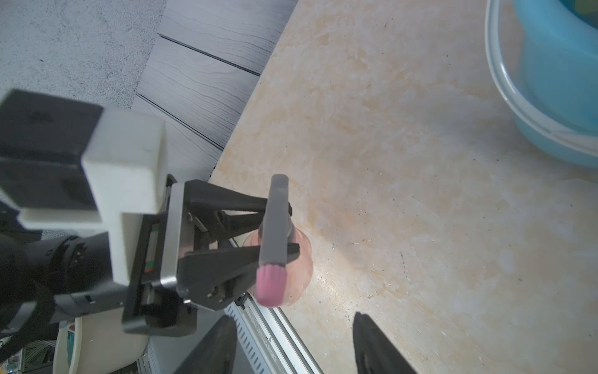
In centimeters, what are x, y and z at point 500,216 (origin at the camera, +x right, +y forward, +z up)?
(24.6, 25.1, -1.9)

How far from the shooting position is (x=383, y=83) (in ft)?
1.193

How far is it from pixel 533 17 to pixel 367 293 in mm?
313

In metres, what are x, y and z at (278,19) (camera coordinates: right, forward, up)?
(-0.044, 0.563, 0.451)

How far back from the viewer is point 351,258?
34.9 centimetres

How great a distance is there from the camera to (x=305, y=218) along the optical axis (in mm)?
414

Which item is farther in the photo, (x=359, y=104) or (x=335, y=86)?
(x=335, y=86)

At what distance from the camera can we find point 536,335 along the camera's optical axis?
0.220 m

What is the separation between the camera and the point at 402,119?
0.335 metres

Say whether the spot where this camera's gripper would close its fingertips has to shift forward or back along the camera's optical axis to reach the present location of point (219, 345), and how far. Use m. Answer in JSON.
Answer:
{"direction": "back", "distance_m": 0.022}

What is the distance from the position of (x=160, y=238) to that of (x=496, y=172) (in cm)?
36.0

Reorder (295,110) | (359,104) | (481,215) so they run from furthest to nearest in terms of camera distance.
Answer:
1. (295,110)
2. (359,104)
3. (481,215)

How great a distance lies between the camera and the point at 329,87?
1.410 ft

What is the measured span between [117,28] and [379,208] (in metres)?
0.591

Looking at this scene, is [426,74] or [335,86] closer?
[426,74]

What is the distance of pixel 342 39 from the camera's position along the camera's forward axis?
1.413ft

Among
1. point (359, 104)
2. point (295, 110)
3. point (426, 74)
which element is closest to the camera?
point (426, 74)

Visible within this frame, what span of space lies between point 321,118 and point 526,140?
0.299 metres

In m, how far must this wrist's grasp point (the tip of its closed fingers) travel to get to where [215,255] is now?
0.065

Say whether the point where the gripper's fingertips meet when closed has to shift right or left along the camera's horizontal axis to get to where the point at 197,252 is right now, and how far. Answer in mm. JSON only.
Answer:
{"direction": "left", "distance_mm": 60}

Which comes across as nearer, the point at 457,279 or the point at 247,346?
the point at 457,279

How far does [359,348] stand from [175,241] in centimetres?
11.0

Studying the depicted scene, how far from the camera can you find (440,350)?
264 millimetres

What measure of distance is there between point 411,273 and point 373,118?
24.0 cm

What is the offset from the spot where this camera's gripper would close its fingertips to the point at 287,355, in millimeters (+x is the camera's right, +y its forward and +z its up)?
(-15, 290, -217)

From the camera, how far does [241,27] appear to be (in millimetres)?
532

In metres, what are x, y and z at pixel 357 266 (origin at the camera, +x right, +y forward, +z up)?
(0.102, 0.341, -0.102)
